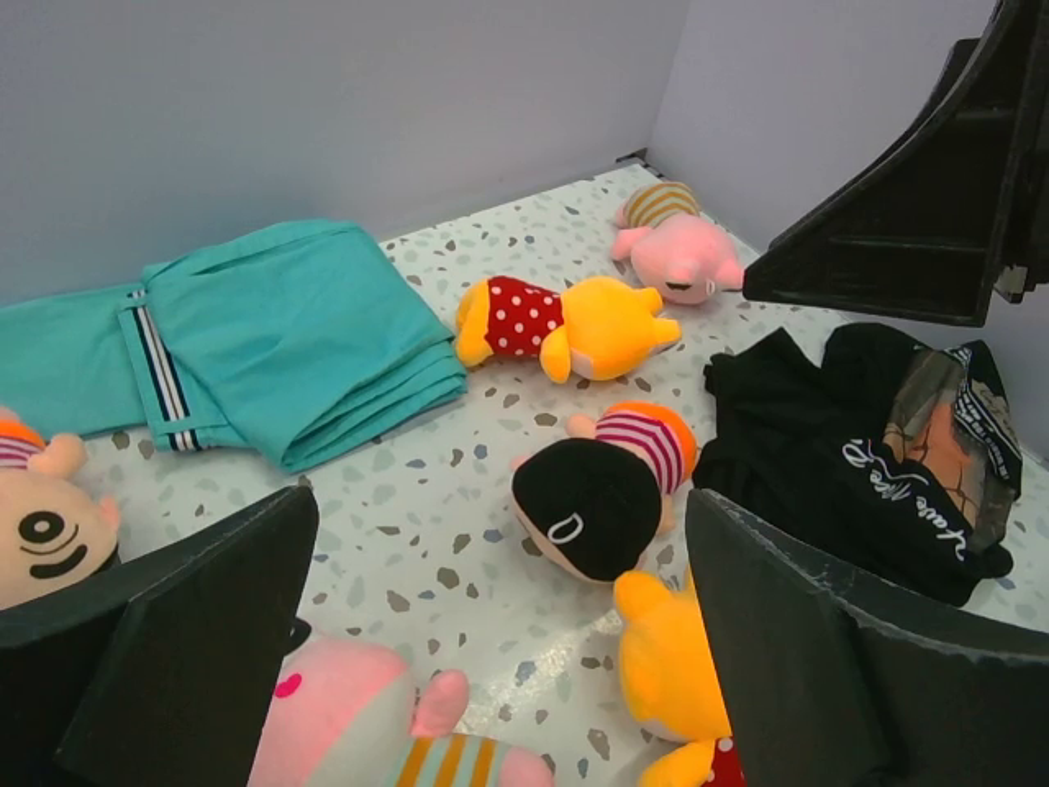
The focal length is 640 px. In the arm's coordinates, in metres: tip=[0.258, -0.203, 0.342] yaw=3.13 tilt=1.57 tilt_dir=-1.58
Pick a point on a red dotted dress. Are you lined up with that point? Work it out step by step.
Red dotted dress: at (526, 315)
Where the gripper would land, going straight down: (458, 766)
Error right in the image ≈ 0.036 m
Error up in the image ≈ 0.360 m
Image right, in the arm's axes = (cos(yaw), sin(yaw)) = (cos(3.13), sin(3.13)) = (-1.000, 0.012)
Image up, in the arm's axes = (-sin(yaw), cos(yaw)) = (-0.012, -1.000)
Move = error right * image right + error up * image up = 0.036 * (-1.000, 0.012) + 0.360 * (-0.012, -1.000) = (-0.040, -0.360) m
Goal = tip + move = (0.258, -0.203) + (-0.040, -0.360) = (0.218, -0.563) m
Length of the move = sqrt((-0.040)^2 + (-0.360)^2) = 0.362 m
Lined up (within 0.02 m)? 0.362 >= 0.02, so no
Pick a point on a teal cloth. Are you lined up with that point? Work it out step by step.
Teal cloth: at (304, 348)
Where the gripper would land, going straight down: (458, 766)
Error right in the image ≈ -0.153 m
Error up in the image ≈ 0.312 m
Image right, in the arm's axes = (cos(yaw), sin(yaw)) = (cos(3.13), sin(3.13)) = (-1.000, 0.012)
Image up, in the arm's axes = (-sin(yaw), cos(yaw)) = (-0.012, -1.000)
Move = error right * image right + error up * image up = -0.153 * (-1.000, 0.012) + 0.312 * (-0.012, -1.000) = (0.149, -0.314) m
Goal = tip + move = (0.258, -0.203) + (0.149, -0.314) = (0.407, -0.517) m
Length of the move = sqrt(0.149^2 + (-0.314)^2) = 0.348 m
Lined up (within 0.02 m)? 0.348 >= 0.02, so no
